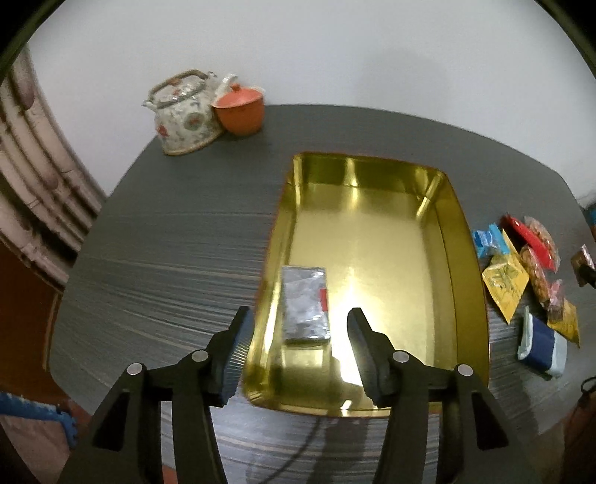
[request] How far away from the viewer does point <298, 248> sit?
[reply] 22.1 cm.
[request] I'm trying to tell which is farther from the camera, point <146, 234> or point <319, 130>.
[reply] Point <319, 130>.
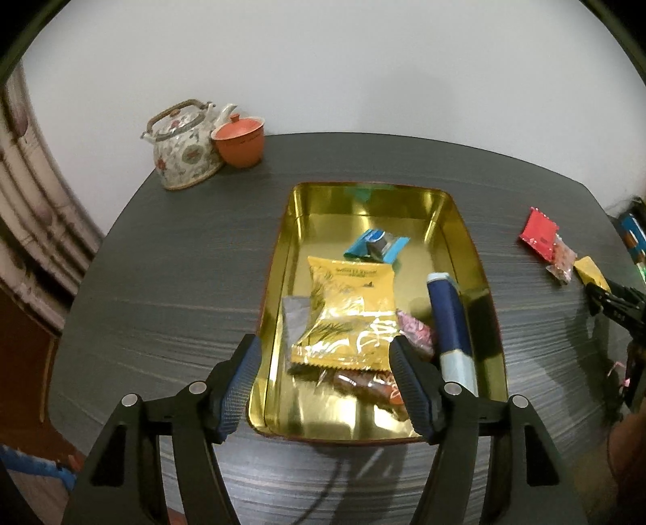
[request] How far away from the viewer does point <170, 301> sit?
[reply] 23.2 cm.
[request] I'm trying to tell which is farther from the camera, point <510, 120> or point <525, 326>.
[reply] Point <510, 120>.
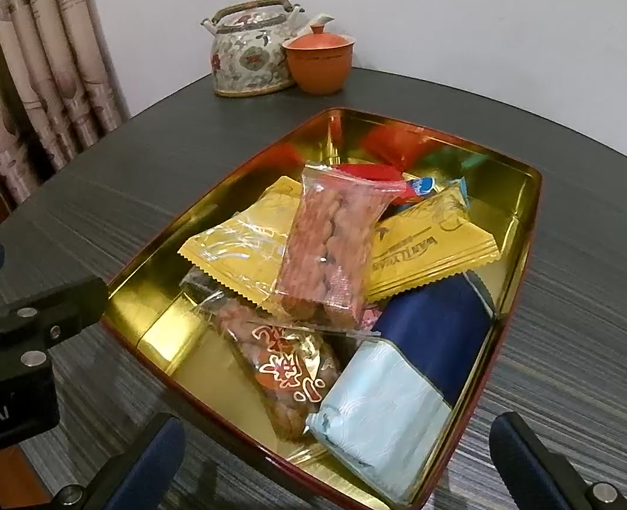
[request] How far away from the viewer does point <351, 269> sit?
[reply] 15.0 cm.
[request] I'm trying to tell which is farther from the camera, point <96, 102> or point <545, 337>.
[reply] Point <96, 102>.
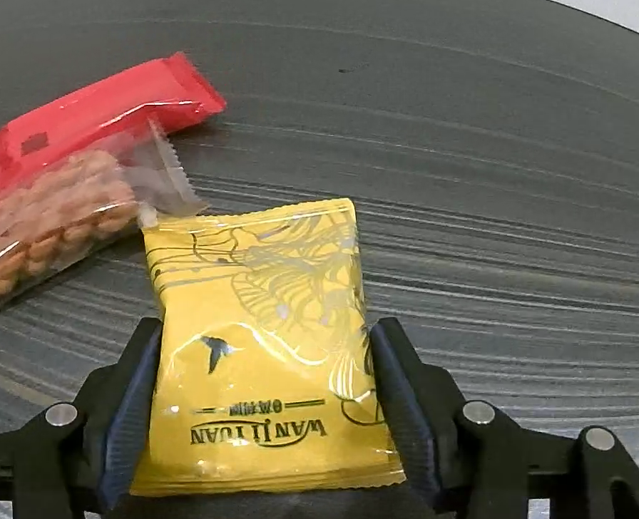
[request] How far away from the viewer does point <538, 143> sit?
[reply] 19.4 cm.
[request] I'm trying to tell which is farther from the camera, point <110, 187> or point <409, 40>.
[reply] Point <409, 40>.
